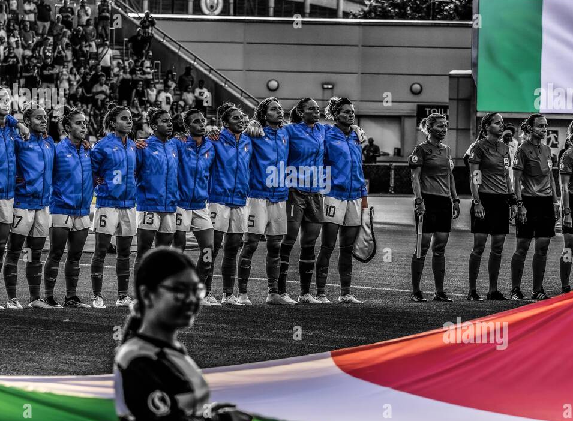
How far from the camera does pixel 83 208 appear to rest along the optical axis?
34.9 ft

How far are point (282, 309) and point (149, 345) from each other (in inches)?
287

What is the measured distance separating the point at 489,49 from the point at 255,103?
1185 cm

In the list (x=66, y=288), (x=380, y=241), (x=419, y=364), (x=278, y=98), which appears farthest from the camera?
(x=278, y=98)

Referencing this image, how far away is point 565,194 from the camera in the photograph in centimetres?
1141

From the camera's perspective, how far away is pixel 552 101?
82.9ft

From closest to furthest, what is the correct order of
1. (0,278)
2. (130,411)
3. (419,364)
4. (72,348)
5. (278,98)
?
1. (130,411)
2. (419,364)
3. (72,348)
4. (0,278)
5. (278,98)

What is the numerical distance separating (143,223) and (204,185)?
2.46ft

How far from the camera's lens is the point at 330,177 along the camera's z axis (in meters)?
11.1

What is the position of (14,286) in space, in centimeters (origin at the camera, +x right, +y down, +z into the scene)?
(-265, 74, 1033)

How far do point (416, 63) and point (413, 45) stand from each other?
0.70 m

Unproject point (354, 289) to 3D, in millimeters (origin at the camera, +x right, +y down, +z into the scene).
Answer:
(815, 955, 12660)

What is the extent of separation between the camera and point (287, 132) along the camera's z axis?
11138mm

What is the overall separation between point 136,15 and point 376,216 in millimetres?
14098

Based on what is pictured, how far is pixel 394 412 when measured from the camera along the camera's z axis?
5.70m

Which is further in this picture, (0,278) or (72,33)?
(72,33)

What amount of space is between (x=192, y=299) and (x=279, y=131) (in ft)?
26.0

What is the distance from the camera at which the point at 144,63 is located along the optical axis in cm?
2879

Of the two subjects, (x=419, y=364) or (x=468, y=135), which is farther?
(x=468, y=135)

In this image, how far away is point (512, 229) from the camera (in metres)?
21.8

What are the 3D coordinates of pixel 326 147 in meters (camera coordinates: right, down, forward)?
(0.42, -0.66, 11.16)

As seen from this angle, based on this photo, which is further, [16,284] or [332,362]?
[16,284]

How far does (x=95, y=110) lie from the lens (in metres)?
25.4
